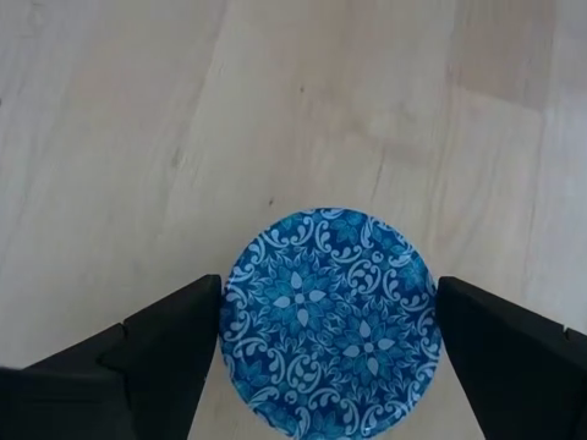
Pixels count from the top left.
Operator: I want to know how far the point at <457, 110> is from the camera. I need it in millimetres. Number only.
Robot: 164
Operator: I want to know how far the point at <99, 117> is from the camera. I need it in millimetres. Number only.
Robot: 143
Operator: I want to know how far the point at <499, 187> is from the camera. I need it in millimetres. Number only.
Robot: 161
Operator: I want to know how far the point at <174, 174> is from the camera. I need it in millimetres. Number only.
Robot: 144
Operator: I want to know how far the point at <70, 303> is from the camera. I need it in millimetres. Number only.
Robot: 132
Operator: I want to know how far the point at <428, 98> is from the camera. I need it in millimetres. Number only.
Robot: 163
